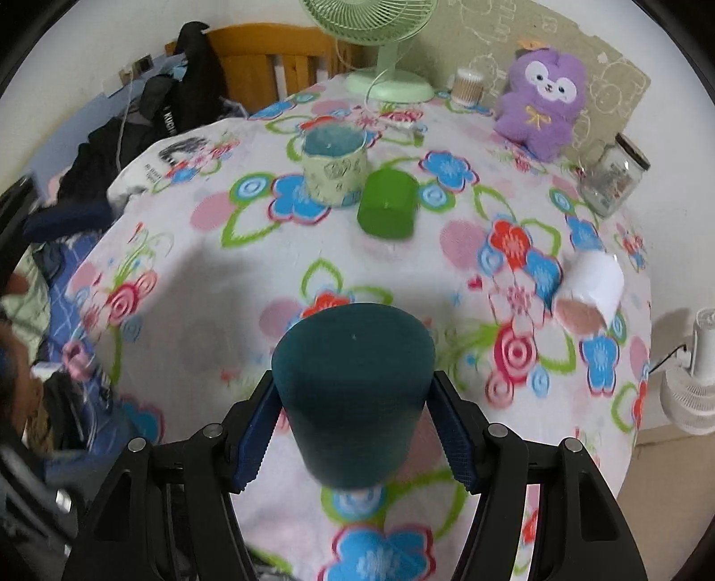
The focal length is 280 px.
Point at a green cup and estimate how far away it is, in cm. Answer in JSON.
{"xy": [386, 203], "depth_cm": 21.1}
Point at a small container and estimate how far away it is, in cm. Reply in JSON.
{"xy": [467, 87], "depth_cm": 36.3}
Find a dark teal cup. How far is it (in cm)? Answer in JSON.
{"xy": [353, 384], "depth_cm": 9.2}
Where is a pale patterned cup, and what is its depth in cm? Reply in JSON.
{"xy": [335, 168], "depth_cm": 21.8}
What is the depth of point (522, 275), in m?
0.244
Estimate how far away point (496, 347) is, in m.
0.214
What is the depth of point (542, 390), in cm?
19.8
